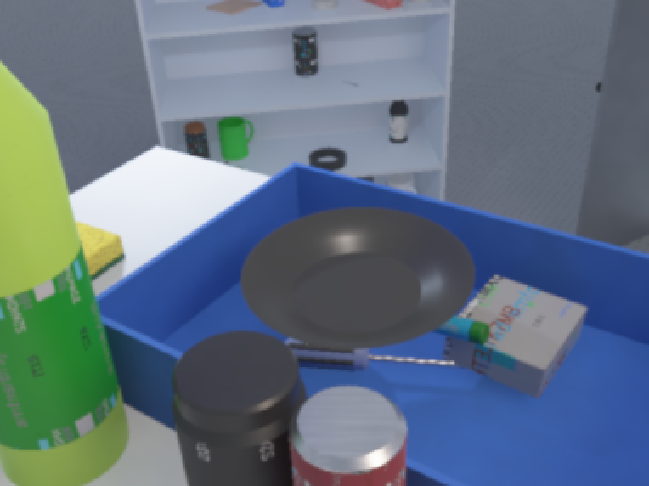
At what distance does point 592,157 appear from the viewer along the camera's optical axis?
191.5 cm

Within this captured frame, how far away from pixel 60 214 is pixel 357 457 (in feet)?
0.69

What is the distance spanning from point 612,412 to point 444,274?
14.4 centimetres

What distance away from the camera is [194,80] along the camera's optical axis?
2.19 m

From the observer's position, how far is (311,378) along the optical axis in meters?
0.56

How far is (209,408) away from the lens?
346 mm

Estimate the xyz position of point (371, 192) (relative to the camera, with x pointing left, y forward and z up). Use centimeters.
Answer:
(-3.9, 66.2, 4.2)

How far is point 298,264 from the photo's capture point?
1.910ft

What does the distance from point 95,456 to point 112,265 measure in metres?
0.25

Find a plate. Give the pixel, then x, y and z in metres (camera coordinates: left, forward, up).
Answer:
(357, 277), at (-0.024, 0.569, -0.026)

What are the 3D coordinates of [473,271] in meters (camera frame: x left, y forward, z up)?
(-0.102, 0.538, -0.020)

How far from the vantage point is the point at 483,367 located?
0.54 metres

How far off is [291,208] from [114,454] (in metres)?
0.29

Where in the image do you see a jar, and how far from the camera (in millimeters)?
(240, 454), 354 millimeters

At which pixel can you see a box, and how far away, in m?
(519, 335), 0.537 m

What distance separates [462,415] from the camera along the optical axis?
1.722ft

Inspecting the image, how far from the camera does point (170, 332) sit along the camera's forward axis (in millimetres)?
609

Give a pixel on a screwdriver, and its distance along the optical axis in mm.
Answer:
[349, 357], 556 mm
